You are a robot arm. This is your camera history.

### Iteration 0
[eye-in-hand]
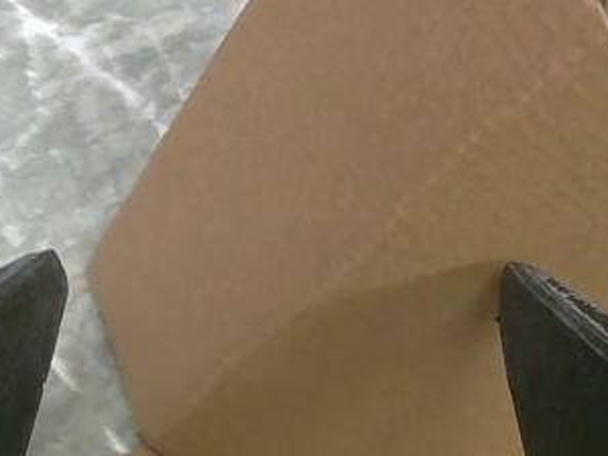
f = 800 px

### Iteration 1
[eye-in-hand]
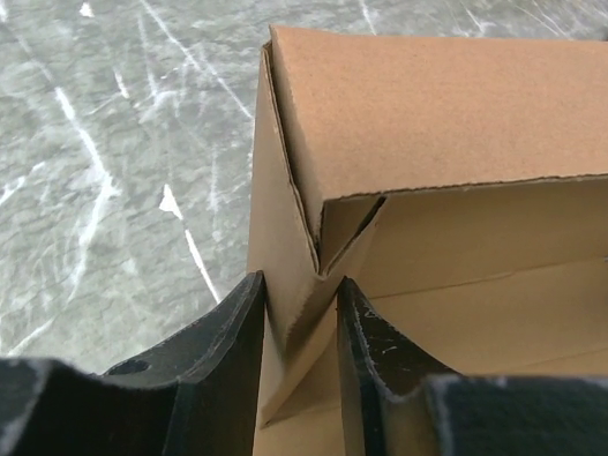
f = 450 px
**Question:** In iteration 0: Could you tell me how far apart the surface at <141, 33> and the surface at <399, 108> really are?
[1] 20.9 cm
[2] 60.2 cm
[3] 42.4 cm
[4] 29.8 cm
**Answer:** [1] 20.9 cm

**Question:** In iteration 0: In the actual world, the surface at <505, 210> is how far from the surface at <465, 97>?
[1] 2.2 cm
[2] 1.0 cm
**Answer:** [1] 2.2 cm

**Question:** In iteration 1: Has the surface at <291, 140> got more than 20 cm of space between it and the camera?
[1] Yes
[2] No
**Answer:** [2] No

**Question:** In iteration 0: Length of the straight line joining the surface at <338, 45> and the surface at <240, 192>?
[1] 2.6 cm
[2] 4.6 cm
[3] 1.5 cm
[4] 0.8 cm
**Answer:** [2] 4.6 cm

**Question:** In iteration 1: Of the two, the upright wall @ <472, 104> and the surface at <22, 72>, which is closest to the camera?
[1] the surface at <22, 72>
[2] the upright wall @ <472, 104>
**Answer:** [2] the upright wall @ <472, 104>

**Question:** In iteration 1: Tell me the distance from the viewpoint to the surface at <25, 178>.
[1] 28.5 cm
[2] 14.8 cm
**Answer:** [1] 28.5 cm

